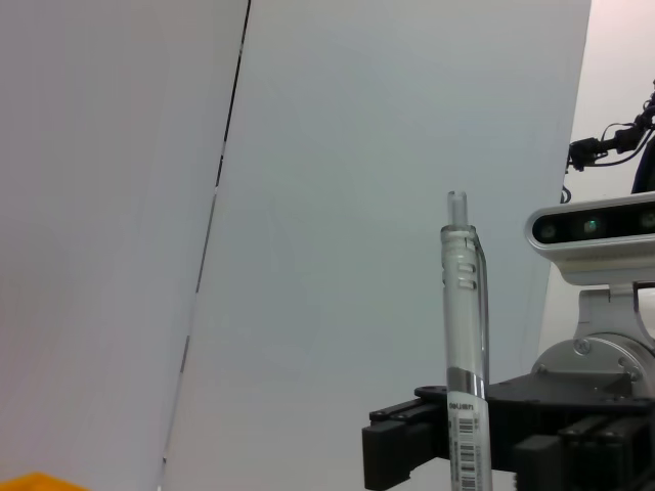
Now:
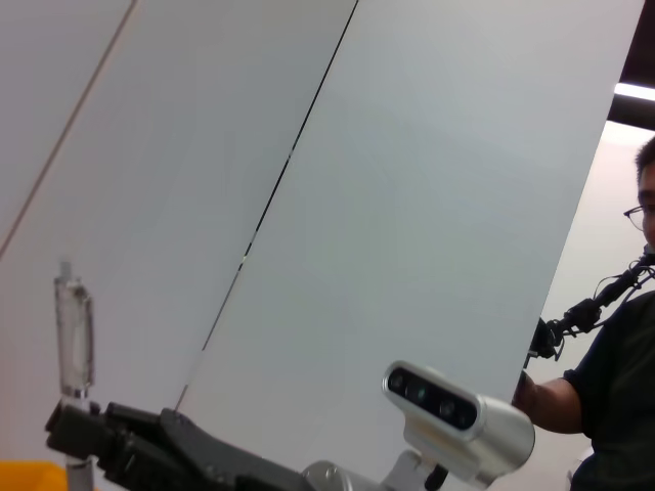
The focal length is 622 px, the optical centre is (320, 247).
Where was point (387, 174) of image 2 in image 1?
[358, 46]
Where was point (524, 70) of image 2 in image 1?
out of view
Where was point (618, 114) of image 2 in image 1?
out of view
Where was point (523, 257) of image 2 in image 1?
[535, 108]
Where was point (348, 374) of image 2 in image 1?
[362, 285]
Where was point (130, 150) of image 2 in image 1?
[29, 79]
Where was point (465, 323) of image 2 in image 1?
[481, 199]
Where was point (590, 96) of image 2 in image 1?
out of view
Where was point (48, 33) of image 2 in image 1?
out of view
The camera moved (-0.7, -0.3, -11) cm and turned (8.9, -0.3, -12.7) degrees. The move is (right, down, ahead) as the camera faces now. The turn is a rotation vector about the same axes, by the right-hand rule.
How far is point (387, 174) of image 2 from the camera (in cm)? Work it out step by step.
Match in image 1: (358, 46)
Lens distortion: small
Corrected for the turn = (358, 46) rotated by (-8.9, 0.3, 12.7) degrees = (391, 161)
Disparity in y = 161 - 174 = -13 px
Pixels from centre = 161 - 247 = -86 px
Depth = (focal length · move down - pixels from centre · move ahead) / disparity = (622 · (-0.3) - (-86) · (-11)) / (-13) = (-186.6 - 946) / (-13) = -1132.6 / (-13) = 87.1 cm
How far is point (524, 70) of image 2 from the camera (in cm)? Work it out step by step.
Match in image 1: out of view, so can't triangulate
Depth by eye ≈ 88.4 cm
